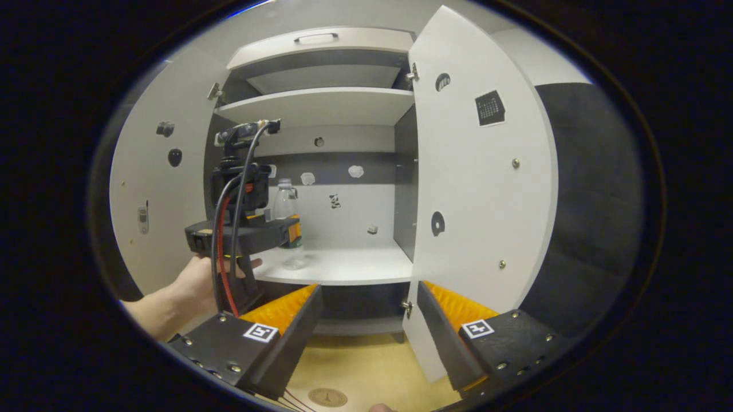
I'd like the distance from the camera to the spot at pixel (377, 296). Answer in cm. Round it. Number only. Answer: 58
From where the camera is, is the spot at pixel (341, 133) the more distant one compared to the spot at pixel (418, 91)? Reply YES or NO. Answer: YES
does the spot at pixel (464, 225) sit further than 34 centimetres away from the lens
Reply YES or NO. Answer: NO
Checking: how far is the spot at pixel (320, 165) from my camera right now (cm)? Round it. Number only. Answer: 58
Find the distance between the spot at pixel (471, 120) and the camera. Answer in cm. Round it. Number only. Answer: 16
